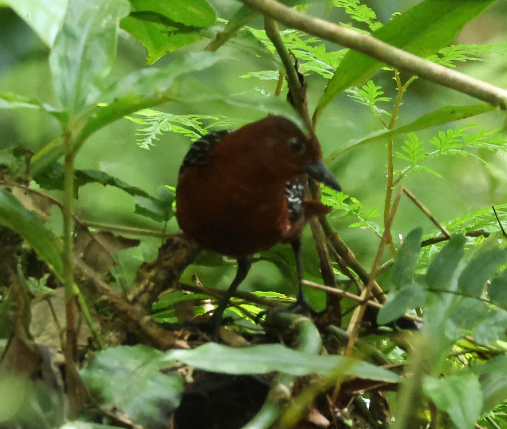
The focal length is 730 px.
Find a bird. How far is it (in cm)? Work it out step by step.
Pixel: (250, 195)
Edges: (212, 328), (284, 117)
Size in pixels = √((284 - 212)² + (328 - 117)²) = 223 px
Physical size ≈ 14.5 cm
Distance = focal length × physical size / size in pixels = 730 × 14.5 / 223 = 47.5 cm
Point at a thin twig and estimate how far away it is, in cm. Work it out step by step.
Pixel: (372, 279)
Edges: (346, 354), (401, 187)
Size in pixels = √((401 - 346)² + (354 - 187)²) = 176 px
Physical size ≈ 9.3 cm
Distance = focal length × physical size / size in pixels = 730 × 9.3 / 176 = 38.6 cm
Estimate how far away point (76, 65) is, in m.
0.347
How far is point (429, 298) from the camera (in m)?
0.367
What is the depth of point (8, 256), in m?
0.416
